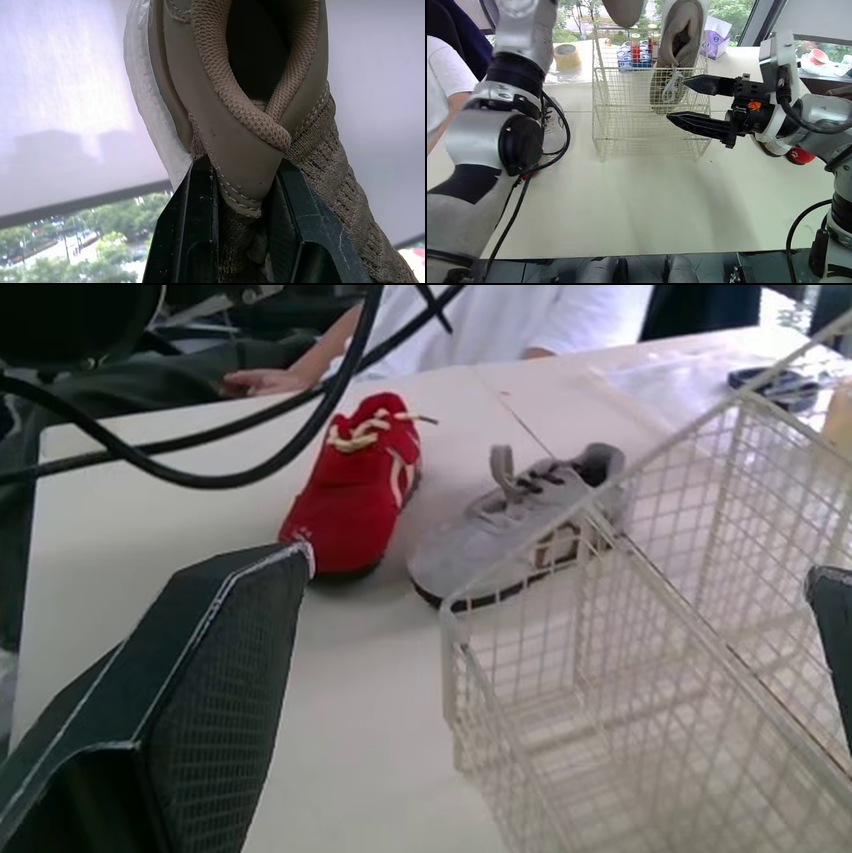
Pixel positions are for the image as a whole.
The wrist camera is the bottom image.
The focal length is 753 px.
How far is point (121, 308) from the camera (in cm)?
22.5
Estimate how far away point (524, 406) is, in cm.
65.9
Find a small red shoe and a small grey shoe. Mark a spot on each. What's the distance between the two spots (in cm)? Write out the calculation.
Small red shoe: pixel (357, 485), depth ≈ 48.6 cm
Small grey shoe: pixel (512, 521), depth ≈ 44.4 cm
Difference across the image ≈ 10.3 cm
Depth difference = 48.6 − 44.4 = 4.2 cm
Straight-line distance = √(difference across the image² + depth difference²) = √(10.3² + 4.2²) = 11.1 cm
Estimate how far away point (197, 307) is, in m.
0.249
